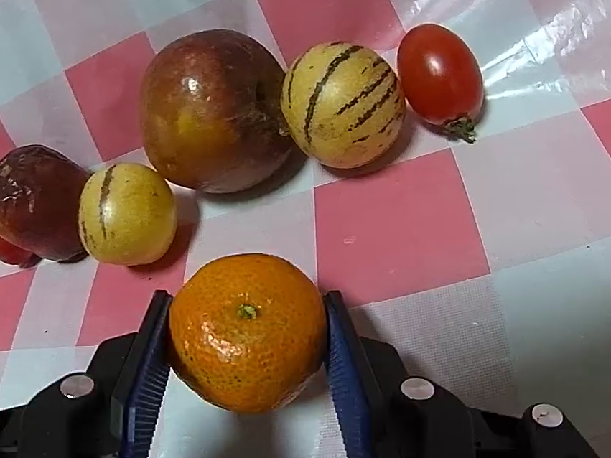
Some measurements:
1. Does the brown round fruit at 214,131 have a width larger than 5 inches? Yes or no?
No.
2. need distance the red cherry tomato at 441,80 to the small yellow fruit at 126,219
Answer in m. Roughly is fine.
Around 0.13 meters.
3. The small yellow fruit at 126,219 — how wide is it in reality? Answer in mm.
Around 41 millimeters, I'd say.
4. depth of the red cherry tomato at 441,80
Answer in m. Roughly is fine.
Looks like 0.14 meters.
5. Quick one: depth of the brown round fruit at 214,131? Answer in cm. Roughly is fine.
16 centimeters.
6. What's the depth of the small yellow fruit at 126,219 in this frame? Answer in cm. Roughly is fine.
17 centimeters from the camera.
